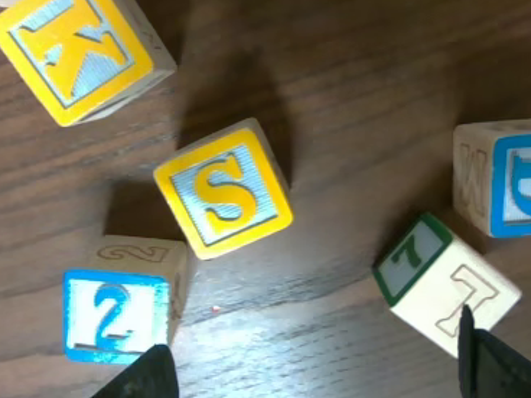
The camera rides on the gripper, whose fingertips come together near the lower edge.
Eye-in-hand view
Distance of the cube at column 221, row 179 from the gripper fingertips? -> 5.9 cm
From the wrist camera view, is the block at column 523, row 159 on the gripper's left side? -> no
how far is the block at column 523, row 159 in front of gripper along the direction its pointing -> 5.4 cm
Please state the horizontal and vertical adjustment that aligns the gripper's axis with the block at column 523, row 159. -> right by 6.0 cm and up by 2.9 cm
